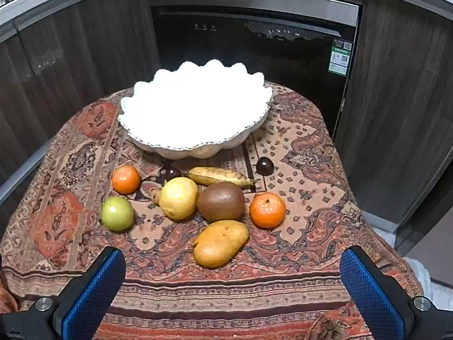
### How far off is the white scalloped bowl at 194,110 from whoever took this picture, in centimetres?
52.4 centimetres

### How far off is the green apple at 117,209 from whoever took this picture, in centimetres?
32.9 centimetres

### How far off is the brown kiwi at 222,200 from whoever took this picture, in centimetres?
32.6 centimetres

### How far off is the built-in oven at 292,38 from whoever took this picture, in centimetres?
53.5 centimetres

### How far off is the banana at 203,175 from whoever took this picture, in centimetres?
38.8 centimetres

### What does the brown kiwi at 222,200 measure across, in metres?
0.061 metres

